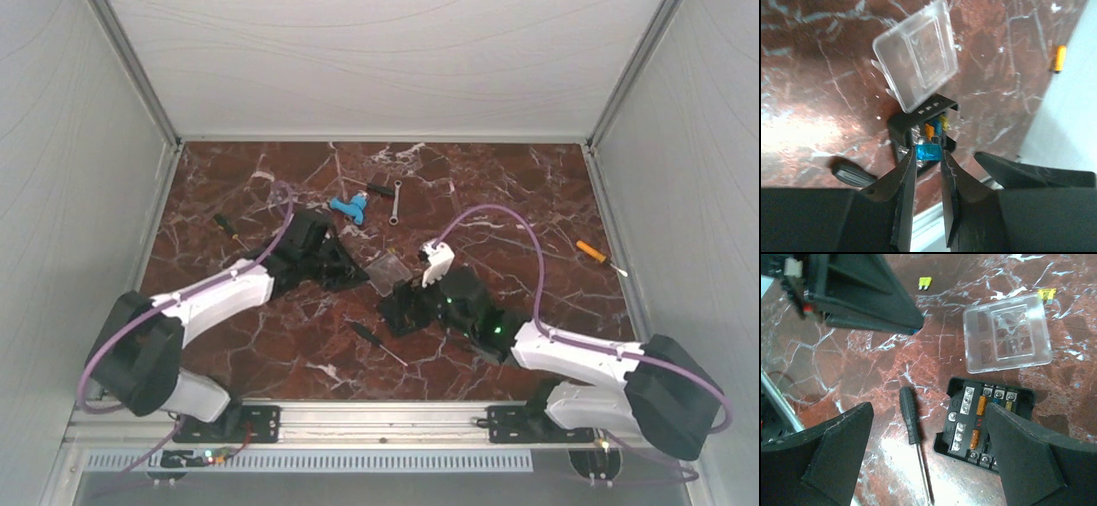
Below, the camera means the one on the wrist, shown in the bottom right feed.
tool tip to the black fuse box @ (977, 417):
3.3 inches
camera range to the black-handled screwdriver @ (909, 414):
10.0 inches
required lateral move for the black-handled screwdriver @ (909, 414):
left
